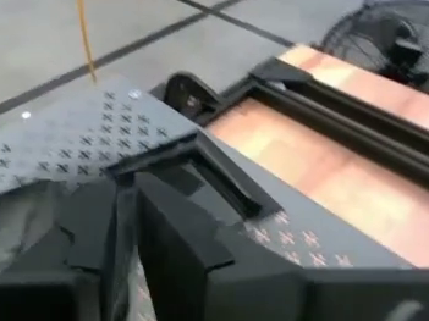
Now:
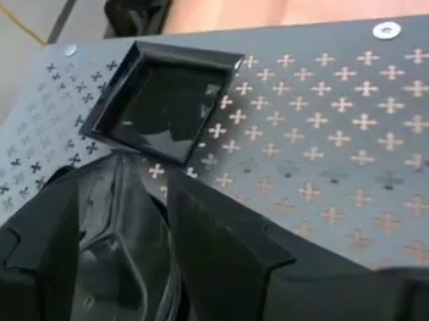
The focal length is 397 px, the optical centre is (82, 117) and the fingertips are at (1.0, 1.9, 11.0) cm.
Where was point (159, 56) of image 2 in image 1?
[207, 156]
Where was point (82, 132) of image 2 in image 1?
[105, 169]
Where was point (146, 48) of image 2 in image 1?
[201, 141]
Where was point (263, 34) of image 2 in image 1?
[303, 203]
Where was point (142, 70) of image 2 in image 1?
[185, 155]
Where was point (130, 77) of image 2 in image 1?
[173, 154]
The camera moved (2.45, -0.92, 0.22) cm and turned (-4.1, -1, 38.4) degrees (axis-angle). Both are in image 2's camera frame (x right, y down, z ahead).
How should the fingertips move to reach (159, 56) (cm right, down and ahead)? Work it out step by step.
Match in image 1: (207, 156)
Lens distortion: small
With the camera's turn undone = (207, 156) rotated by (4.1, 1, -38.4) degrees = (203, 41)
Disparity in x = 203 - 159 = 44 px
Pixels from centre = 203 - 82 = 121 px
Depth = (focal length × move right - pixels from centre × move ahead) / disparity = (397 × 2.45 - 121 × 0.22) / 44 = (972.65 - 26.62) / 44 = 946.03 / 44 = 21.5 cm
Right of the camera = (x - centre x) × depth / focal length = (159 - 82) × 21.5 / 397 = 4.2 cm
Down from the camera = (y - centre y) × depth / focal length = (56 - 117) × 21.5 / 397 = -3.3 cm
From the fingertips = (right, down, depth) - fingertips = (4.2, -3.3, 21.5) - (1.0, 1.9, 11.0) = (3.2, -5.2, 10.5) cm
Between the fingers? no
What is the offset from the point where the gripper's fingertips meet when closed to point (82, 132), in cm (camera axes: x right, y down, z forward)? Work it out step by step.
Match in image 1: (105, 169)
Lens distortion: small
With the camera's turn undone = (105, 169) rotated by (4.1, 1, -38.4) degrees = (129, 115)
Disparity in x = 129 - 82 = 47 px
Pixels from centre = 129 - 82 = 47 px
Depth = (focal length × move right - pixels from centre × move ahead) / disparity = (397 × 2.45 - 47 × 0.22) / 47 = (972.65 - 10.34) / 47 = 962.31 / 47 = 20.5 cm
Right of the camera = (x - centre x) × depth / focal length = (82 - 82) × 20.5 / 397 = 0.0 cm
Down from the camera = (y - centre y) × depth / focal length = (132 - 117) × 20.5 / 397 = 0.8 cm
From the fingertips = (right, down, depth) - fingertips = (0.0, 0.8, 20.5) - (1.0, 1.9, 11.0) = (-1.0, -1.1, 9.5) cm
Between the fingers? no
